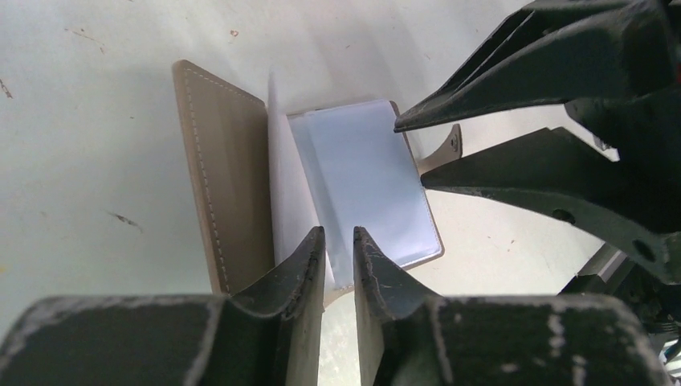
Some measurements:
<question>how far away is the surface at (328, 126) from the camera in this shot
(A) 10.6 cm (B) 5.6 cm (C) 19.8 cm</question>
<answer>C</answer>
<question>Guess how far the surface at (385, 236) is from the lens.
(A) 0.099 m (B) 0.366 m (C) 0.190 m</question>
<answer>C</answer>
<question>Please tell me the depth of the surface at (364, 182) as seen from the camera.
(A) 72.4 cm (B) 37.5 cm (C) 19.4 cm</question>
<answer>C</answer>
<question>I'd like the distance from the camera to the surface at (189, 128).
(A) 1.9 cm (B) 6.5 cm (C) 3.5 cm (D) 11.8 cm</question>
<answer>D</answer>
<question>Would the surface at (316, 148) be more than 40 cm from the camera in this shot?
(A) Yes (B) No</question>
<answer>B</answer>
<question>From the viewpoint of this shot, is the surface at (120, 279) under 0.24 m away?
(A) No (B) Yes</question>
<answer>B</answer>
